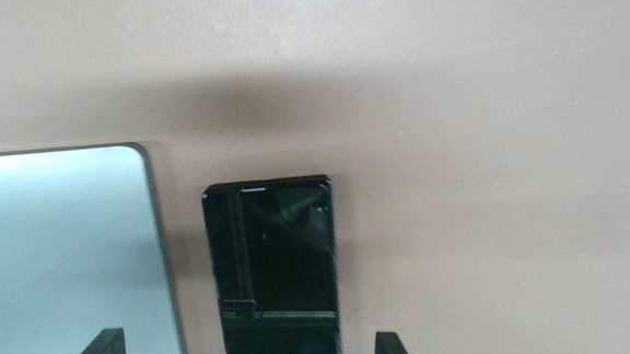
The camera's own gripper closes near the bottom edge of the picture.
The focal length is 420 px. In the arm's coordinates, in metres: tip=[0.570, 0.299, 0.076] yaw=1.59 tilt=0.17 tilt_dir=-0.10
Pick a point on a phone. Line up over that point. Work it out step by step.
Phone: pixel (276, 291)
Going straight down, the gripper lands at: (264, 262)
Gap right in the image ≈ 0.006 m
Gap up in the image ≈ -0.018 m
Image right, in the arm's axes = (cos(yaw), sin(yaw)) = (cos(1.59), sin(1.59)) = (-0.019, 1.000)
Image up, in the arm's axes = (-sin(yaw), cos(yaw)) = (-1.000, -0.019)
Move = gap right × image right + gap up × image up = 0.006 × (-0.019, 1.000) + (-0.018) × (-1.000, -0.019) = (0.018, 0.006) m
New position = tip + move = (0.570, 0.299) + (0.018, 0.006) = (0.588, 0.305) m
Length of the move = √(0.018² + 0.006²) = 0.019 m
Lined up to begin with (within 0.02 m)? 0.019 < 0.02, so yes
